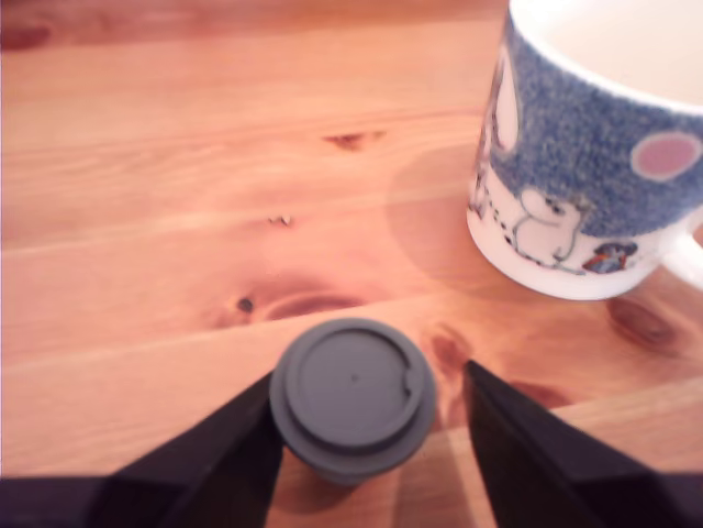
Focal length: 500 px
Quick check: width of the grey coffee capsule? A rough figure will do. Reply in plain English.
34 mm, roughly.
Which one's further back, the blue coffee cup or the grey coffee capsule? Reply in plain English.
The more distant is the blue coffee cup.
